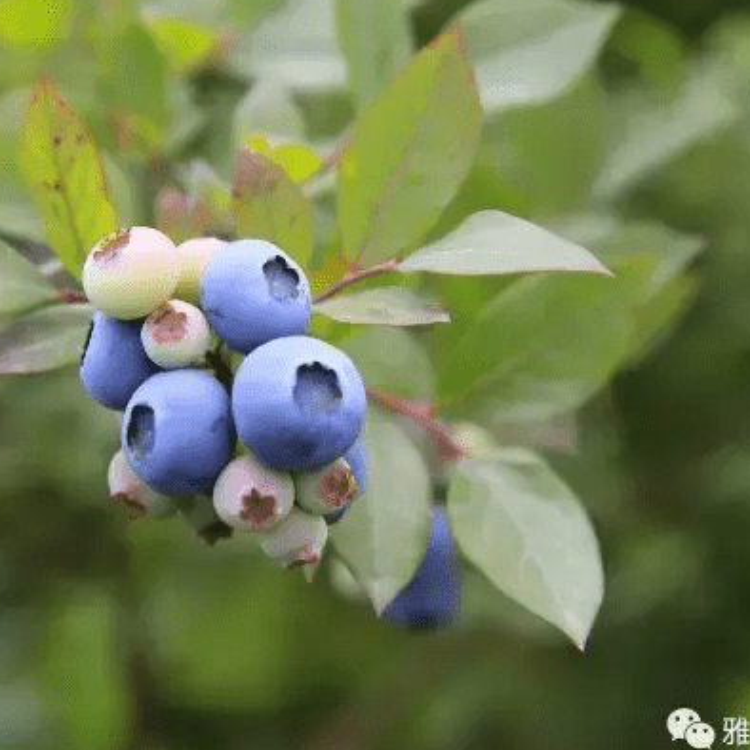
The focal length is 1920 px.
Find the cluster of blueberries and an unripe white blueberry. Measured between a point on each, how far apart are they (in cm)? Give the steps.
Cluster of blueberries: at (229, 410), depth ≈ 22.1 cm
Unripe white blueberry: at (132, 273), depth ≈ 21.7 cm
Difference across the image ≈ 1.9 cm
Depth difference = 22.1 - 21.7 = 0.4 cm
Total distance = √(difference across the image² + depth difference²) = √(1.9² + 0.4²) = 1.9 cm
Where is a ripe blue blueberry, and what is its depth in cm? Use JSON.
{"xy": [297, 402], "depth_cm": 20.9}
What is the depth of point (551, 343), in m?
0.273
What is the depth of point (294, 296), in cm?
22.0
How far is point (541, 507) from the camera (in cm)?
25.7
